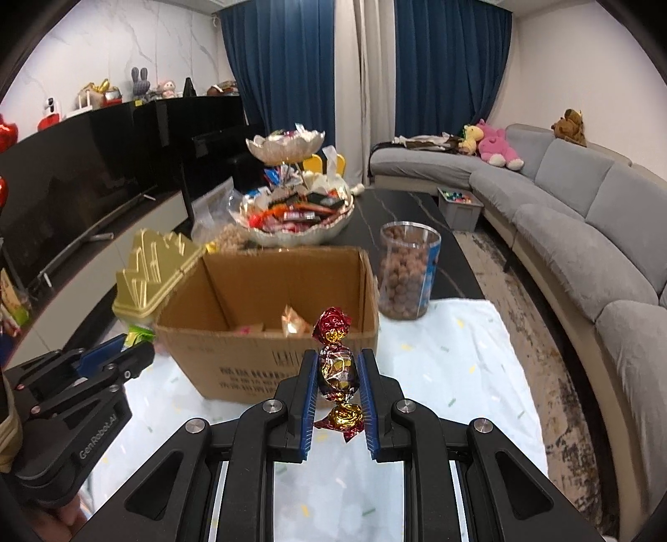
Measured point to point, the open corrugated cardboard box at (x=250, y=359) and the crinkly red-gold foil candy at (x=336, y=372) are 158 mm apart.
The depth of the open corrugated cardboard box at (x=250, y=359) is 232 mm.
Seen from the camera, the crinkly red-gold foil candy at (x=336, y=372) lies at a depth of 105 mm.
